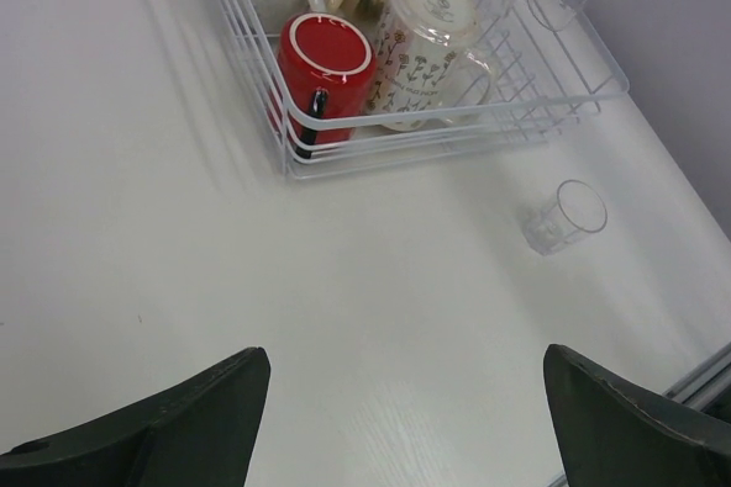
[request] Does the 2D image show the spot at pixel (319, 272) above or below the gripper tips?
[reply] The spot at pixel (319, 272) appears above the gripper tips in the 2D image.
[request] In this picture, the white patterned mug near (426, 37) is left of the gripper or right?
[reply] To reach the white patterned mug near (426, 37), the hand has to go right.
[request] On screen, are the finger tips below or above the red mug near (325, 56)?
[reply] In the 2D image, the finger tips are below the red mug near (325, 56).
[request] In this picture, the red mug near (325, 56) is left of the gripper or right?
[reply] To reach the red mug near (325, 56), the hand has to go left.
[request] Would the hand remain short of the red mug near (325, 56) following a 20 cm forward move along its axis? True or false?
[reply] true
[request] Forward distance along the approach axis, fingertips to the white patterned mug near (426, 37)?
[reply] Projected onto the approach axis, the distance from the fingertips to the white patterned mug near (426, 37) comes to 13.8 in.
